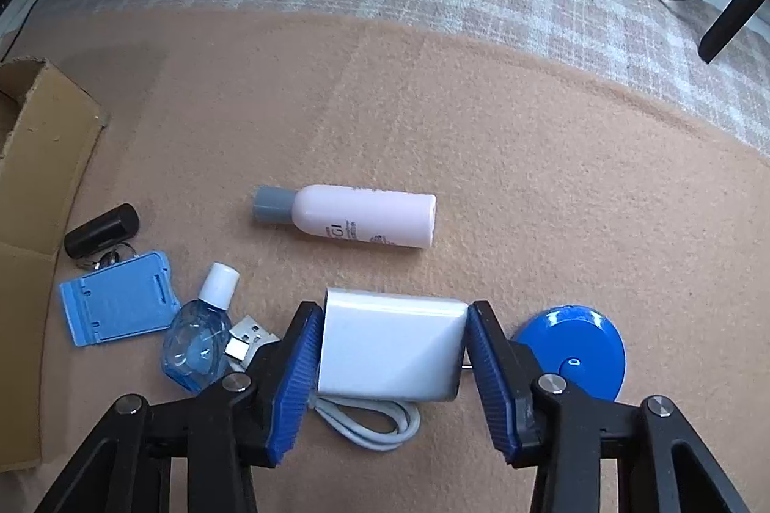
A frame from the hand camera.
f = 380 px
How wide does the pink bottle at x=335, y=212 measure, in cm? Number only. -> 1.9
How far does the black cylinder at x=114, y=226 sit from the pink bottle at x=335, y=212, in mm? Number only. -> 118
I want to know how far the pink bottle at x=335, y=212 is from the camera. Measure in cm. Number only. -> 13.8
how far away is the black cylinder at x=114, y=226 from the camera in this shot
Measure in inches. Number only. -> 6.0
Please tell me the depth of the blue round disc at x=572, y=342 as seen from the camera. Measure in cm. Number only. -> 12.1
